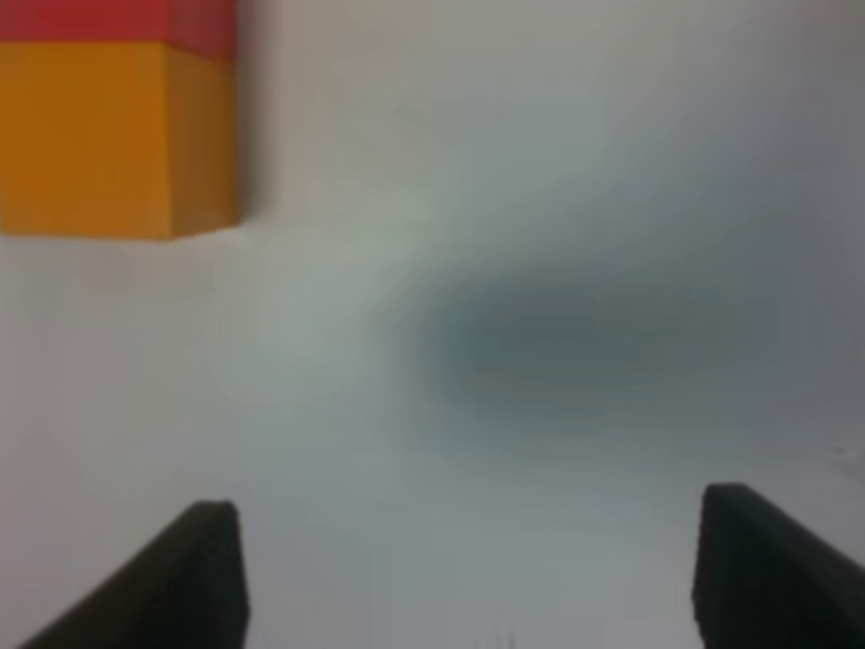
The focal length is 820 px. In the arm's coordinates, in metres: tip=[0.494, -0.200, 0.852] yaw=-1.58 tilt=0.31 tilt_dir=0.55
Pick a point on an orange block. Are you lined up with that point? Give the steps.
Orange block: pixel (118, 129)
Going straight down, the gripper lands at: (497, 385)
Offset right in the image ≈ -0.078 m
Offset up in the image ≈ 0.063 m
Image right, in the arm's axes = (cos(yaw), sin(yaw)) = (cos(-1.58), sin(-1.58)) = (-0.009, -1.000)
Image up, in the arm's axes = (-sin(yaw), cos(yaw)) = (1.000, -0.009)
Move = offset right × image right + offset up × image up = -0.078 × (-0.009, -1.000) + 0.063 × (1.000, -0.009) = (0.064, 0.077) m
Target = tip + move = (0.494, -0.200) + (0.064, 0.077) = (0.558, -0.123) m
Distance to move = √(0.064² + 0.077²) = 0.100 m
Lined up (within 0.02 m)? 0.100 ≥ 0.02, so no
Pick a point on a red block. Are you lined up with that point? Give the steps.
Red block: pixel (199, 26)
Going straight down, the gripper lands at: (497, 385)
Offset right in the image ≈ -0.068 m
Offset up in the image ≈ 0.087 m
Image right, in the arm's axes = (cos(yaw), sin(yaw)) = (cos(-1.58), sin(-1.58)) = (-0.009, -1.000)
Image up, in the arm's axes = (-sin(yaw), cos(yaw)) = (1.000, -0.009)
Move = offset right × image right + offset up × image up = -0.068 × (-0.009, -1.000) + 0.087 × (1.000, -0.009) = (0.088, 0.067) m
Target = tip + move = (0.494, -0.200) + (0.088, 0.067) = (0.582, -0.133) m
Distance to move = √(0.088² + 0.067²) = 0.111 m
Lined up (within 0.02 m)? 0.111 ≥ 0.02, so no
